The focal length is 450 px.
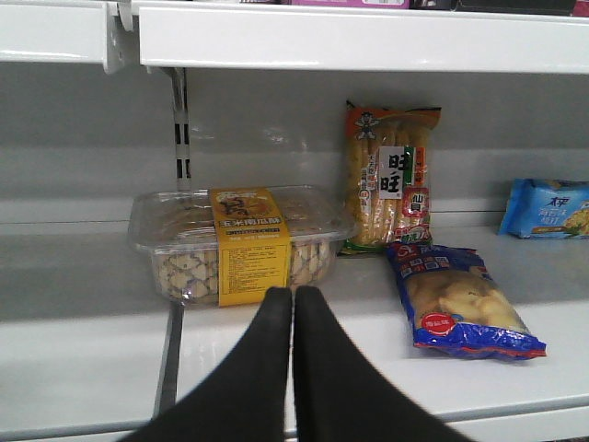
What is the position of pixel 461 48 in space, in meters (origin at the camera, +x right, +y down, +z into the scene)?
(0.091, -0.090, 0.252)

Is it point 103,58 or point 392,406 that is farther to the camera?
point 103,58

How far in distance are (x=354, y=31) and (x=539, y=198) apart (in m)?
0.523

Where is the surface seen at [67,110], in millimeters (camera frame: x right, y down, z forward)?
(-297, -128, 584)

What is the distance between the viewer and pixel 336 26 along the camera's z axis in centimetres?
24.1

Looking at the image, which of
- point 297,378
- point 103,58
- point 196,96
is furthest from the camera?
point 196,96

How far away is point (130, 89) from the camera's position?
58.5cm

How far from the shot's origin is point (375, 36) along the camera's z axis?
9.62 inches

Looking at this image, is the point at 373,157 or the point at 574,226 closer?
the point at 373,157

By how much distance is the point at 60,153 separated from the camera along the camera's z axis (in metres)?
0.604

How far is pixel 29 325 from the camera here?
0.464m

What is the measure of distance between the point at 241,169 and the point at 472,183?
0.368 m

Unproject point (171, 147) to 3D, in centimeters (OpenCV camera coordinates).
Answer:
(-17.4, -8.6, 62.4)

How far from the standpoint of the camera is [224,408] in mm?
65

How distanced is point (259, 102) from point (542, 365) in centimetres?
44.9

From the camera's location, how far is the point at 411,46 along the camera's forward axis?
0.248 m

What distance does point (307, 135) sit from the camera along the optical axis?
2.124ft

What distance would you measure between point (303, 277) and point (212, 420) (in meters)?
0.454

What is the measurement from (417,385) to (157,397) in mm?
227

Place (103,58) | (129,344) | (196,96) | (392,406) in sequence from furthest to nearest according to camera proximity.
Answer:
1. (196,96)
2. (129,344)
3. (103,58)
4. (392,406)

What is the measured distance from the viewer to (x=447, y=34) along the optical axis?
0.821 ft

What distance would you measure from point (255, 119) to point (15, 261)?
358mm

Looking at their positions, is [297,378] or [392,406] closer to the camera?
[392,406]
